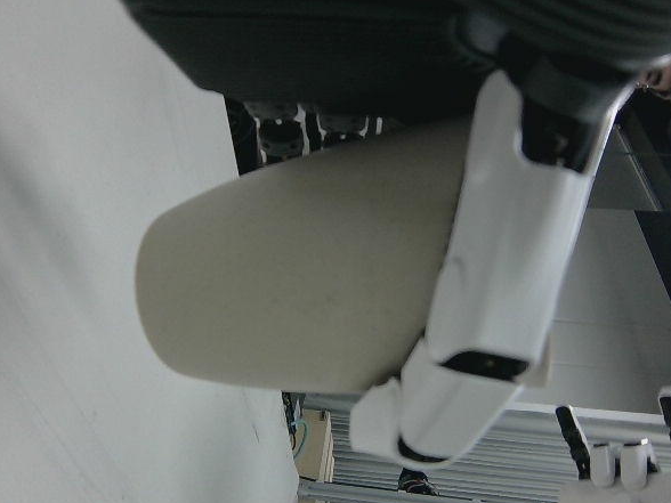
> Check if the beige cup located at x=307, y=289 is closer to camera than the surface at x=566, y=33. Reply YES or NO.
NO
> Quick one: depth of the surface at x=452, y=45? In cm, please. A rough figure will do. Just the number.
8
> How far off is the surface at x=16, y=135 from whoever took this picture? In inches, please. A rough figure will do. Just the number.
11
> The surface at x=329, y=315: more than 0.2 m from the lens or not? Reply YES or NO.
NO
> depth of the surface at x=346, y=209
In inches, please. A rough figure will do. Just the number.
5
